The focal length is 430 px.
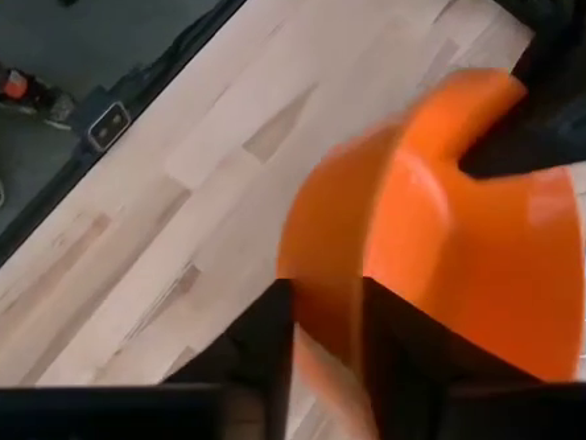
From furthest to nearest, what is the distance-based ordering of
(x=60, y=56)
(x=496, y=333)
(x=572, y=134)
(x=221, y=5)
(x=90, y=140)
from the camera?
1. (x=60, y=56)
2. (x=221, y=5)
3. (x=90, y=140)
4. (x=496, y=333)
5. (x=572, y=134)

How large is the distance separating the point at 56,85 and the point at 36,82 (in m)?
0.12

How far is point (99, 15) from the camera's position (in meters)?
1.36

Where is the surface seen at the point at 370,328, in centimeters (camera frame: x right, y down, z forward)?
(1.6, 2.2, 8.7)

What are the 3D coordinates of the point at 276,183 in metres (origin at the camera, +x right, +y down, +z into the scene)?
(-0.018, -0.039, 0.454)

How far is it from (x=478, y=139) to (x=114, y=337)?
1.201 feet

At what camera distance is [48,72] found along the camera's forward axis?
1304 mm

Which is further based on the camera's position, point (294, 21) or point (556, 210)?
point (294, 21)

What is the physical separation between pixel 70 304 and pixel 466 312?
0.36 meters

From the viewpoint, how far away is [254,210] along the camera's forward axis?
0.45 m

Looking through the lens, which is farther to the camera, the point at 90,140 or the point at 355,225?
the point at 90,140

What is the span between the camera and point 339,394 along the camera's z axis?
0.323ft

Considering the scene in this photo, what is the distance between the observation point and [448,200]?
0.19 meters

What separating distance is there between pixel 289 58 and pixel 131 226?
25.4 centimetres

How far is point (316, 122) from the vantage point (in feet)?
1.56

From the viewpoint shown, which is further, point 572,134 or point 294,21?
point 294,21

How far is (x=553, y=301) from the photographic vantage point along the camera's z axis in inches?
6.70

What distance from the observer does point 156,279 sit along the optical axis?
16.38 inches

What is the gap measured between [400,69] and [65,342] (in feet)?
1.51

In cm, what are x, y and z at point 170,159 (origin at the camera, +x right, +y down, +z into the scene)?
(-12.7, -6.3, 44.1)

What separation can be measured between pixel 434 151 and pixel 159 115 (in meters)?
0.35

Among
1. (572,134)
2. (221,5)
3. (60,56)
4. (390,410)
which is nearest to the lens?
(390,410)

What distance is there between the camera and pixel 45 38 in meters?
1.32
